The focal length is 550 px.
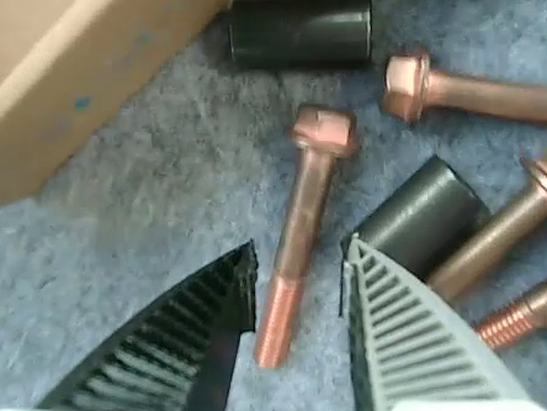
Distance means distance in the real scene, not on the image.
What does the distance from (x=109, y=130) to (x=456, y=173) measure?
10.0cm

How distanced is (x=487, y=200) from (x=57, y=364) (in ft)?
0.46

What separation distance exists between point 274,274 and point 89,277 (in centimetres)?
6.1

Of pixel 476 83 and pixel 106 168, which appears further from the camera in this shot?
pixel 106 168

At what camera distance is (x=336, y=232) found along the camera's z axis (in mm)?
158

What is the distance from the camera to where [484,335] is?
5.80 inches

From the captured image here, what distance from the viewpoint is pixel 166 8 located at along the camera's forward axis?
12.7 centimetres

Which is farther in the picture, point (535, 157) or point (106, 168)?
point (106, 168)

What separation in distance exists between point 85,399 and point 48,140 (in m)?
0.08

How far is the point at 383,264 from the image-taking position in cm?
11.8

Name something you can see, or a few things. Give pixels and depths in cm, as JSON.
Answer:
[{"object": "cardboard box", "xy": [80, 35], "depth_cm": 11.0}, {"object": "copper bolt", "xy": [302, 207], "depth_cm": 14.7}]

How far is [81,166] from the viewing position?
170mm

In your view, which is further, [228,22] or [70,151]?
[70,151]

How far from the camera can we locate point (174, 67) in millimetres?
159

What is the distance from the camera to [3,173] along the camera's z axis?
0.14m

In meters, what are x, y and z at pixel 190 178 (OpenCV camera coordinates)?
(-0.024, -0.008, 0.164)

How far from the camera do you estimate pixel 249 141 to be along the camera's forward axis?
158mm

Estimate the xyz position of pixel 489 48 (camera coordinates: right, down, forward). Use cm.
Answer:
(5.6, -4.0, 14.0)
